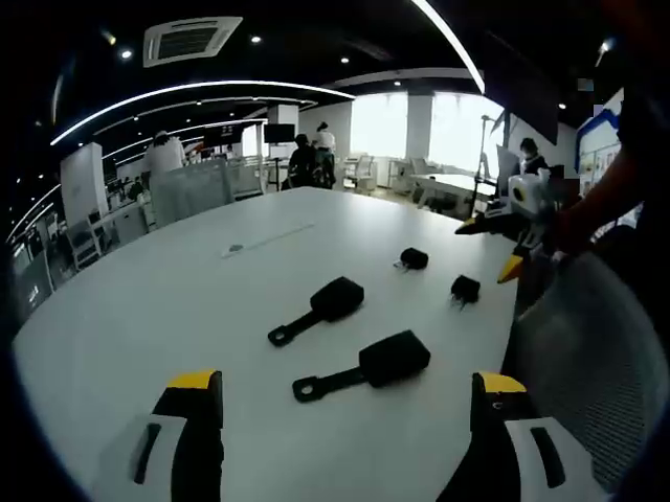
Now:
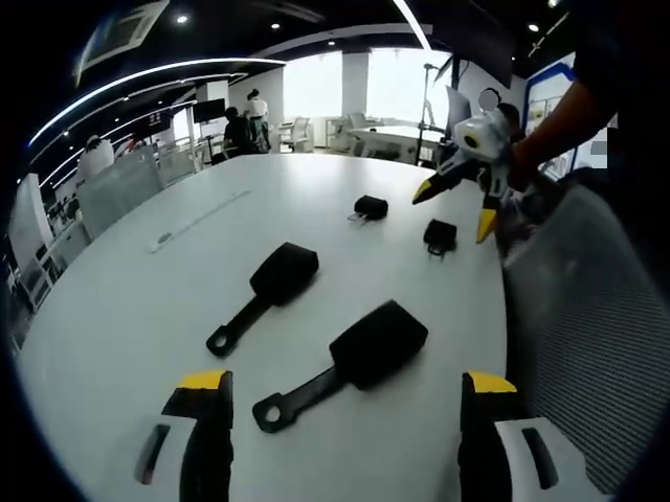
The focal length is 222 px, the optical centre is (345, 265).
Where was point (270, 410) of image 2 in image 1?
[306, 386]
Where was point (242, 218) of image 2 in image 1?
[307, 247]
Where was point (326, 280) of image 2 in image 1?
[367, 311]
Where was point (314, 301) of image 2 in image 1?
[355, 322]
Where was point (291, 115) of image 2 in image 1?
[357, 151]
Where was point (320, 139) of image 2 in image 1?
[383, 179]
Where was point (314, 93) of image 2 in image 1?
[380, 132]
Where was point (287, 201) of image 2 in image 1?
[346, 240]
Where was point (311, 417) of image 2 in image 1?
[335, 398]
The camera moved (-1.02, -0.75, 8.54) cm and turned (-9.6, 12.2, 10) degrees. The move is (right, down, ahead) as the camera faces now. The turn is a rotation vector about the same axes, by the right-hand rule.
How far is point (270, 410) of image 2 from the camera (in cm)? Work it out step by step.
Match in image 1: (306, 386)
Lens distortion: too large to triangulate
Estimated depth ≈ 14.4 cm
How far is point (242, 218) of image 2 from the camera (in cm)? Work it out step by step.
Match in image 1: (307, 247)
Lens distortion: too large to triangulate
Estimated depth ≈ 39.6 cm
